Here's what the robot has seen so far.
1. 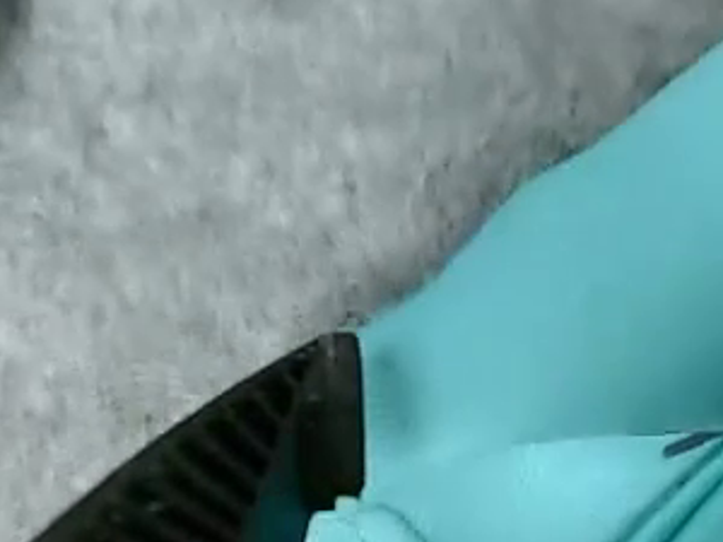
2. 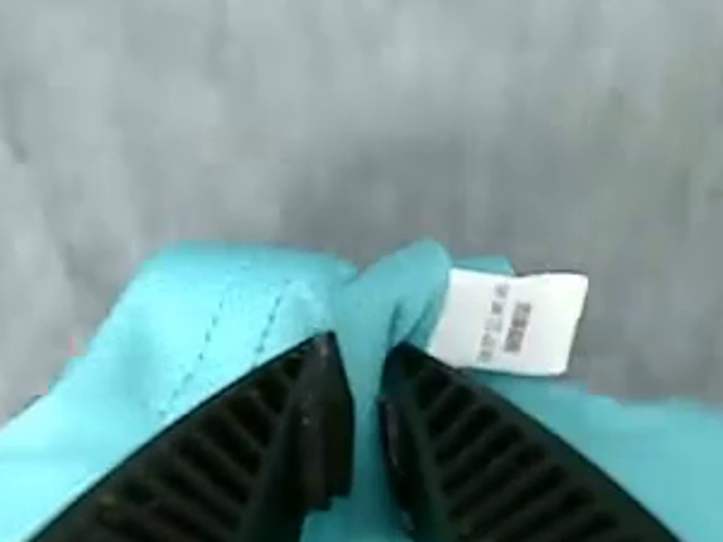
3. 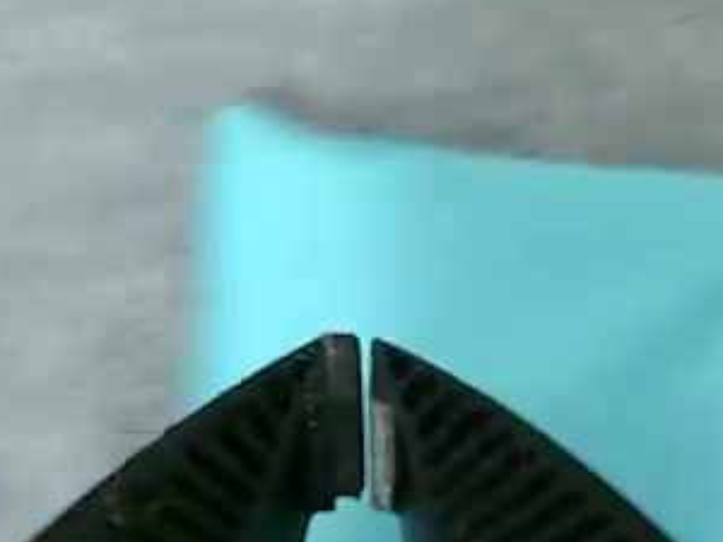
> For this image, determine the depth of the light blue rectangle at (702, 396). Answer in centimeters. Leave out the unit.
20.7
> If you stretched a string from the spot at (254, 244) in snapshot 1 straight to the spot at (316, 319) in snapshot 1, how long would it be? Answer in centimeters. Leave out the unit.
1.5
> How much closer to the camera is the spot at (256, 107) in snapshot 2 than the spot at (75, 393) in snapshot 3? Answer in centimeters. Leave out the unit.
2.9
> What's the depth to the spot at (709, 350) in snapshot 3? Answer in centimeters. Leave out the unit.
20.5
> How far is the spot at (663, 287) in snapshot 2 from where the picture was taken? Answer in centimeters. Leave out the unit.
18.8
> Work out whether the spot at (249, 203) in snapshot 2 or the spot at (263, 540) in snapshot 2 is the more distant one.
spot at (249, 203) in snapshot 2
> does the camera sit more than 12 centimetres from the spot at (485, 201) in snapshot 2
yes
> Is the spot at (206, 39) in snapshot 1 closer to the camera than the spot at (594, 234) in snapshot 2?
yes
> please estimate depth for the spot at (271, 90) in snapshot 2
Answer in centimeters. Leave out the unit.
16.7
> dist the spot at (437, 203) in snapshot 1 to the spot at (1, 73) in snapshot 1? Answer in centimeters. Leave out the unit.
6.5
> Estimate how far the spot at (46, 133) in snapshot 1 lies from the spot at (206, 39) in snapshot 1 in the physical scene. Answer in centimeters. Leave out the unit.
2.7
